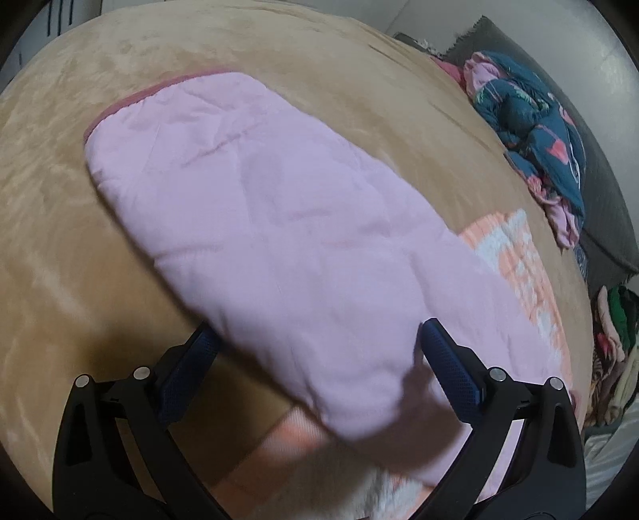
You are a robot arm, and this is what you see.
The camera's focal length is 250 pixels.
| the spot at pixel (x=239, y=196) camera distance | 4.5 in. |
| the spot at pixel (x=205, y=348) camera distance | 3.4 in. |
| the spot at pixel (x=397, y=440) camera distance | 3.7 in. |
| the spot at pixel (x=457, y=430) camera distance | 3.8 in. |
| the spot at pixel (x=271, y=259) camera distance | 4.1 in. |
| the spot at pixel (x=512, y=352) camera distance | 5.5 in. |
